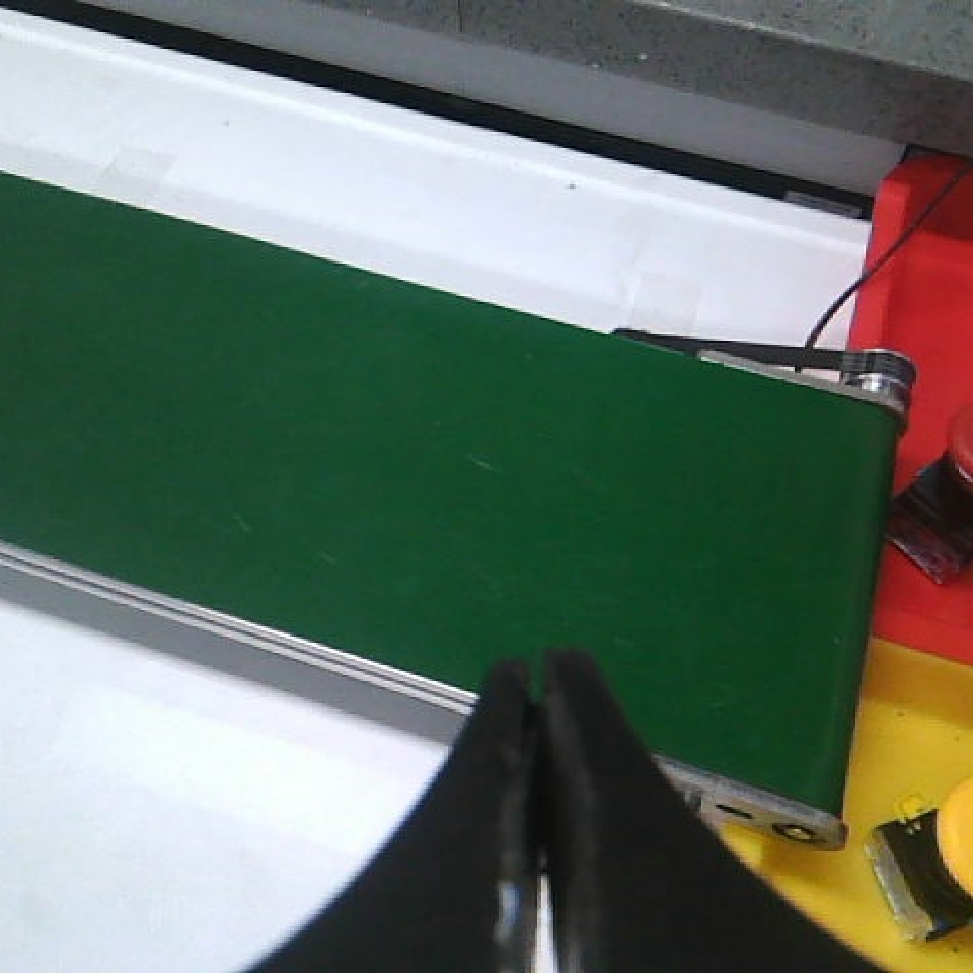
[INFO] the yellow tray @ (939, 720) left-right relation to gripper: Right
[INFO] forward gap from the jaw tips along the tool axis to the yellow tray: 0.22 m
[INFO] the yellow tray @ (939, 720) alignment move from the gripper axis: 0.15 m right, 0.15 m down
